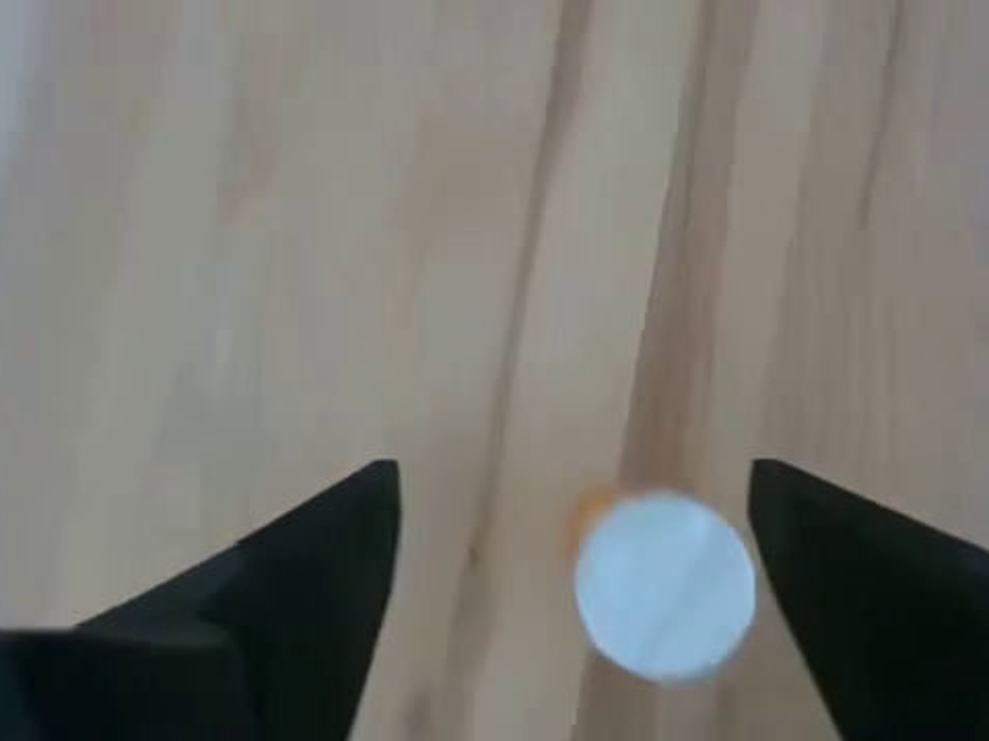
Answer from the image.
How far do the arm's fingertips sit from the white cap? 7.5 centimetres.
